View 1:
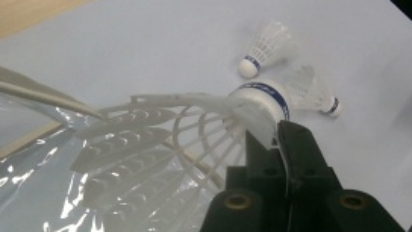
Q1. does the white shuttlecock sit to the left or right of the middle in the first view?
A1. Right

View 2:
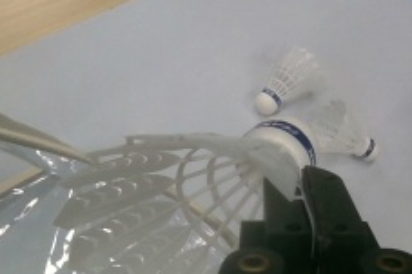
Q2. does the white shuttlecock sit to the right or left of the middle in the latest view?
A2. Right

